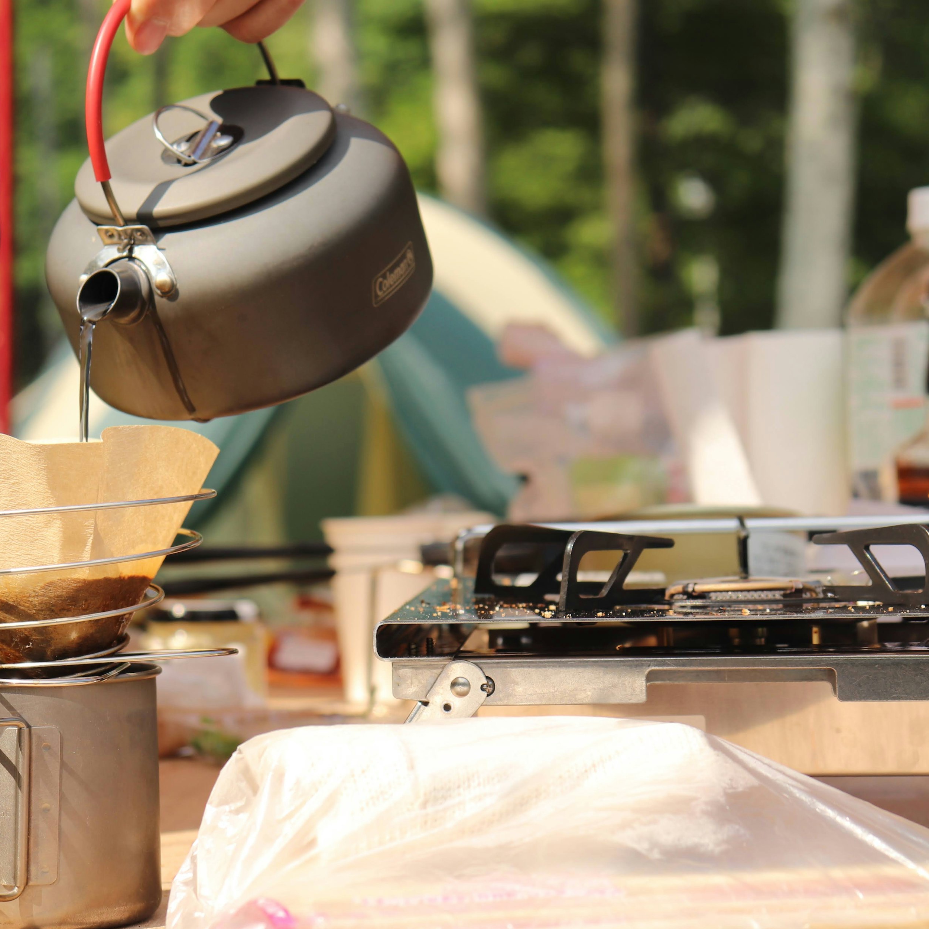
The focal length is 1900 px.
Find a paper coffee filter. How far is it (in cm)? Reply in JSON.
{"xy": [45, 535], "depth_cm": 72.4}
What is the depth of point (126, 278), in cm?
77.8
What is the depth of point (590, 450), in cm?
145.5
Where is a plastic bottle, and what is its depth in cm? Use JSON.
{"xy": [911, 337], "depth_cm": 122.9}
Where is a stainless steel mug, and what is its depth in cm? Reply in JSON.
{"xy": [51, 800], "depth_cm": 73.1}
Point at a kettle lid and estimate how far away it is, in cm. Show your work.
Location: (209, 154)
Opposite edges: (78, 197), (332, 111)
Apparent size = sqrt((332 - 78)^2 + (197 - 111)^2) = 268 px
True size ≈ 11.5 cm
Depth = focal length * true size / apparent size = 1900 * 11.5 / 268 = 81.5 cm
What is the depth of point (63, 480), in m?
0.724
